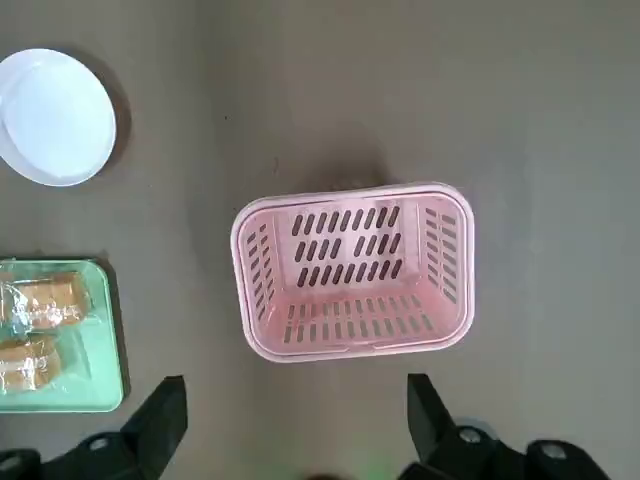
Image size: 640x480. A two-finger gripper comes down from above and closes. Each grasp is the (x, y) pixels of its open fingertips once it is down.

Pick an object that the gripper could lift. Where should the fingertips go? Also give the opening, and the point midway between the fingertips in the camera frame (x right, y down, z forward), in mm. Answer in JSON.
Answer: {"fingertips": [[379, 207], [386, 172]], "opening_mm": 42, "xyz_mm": [73, -62, 460]}

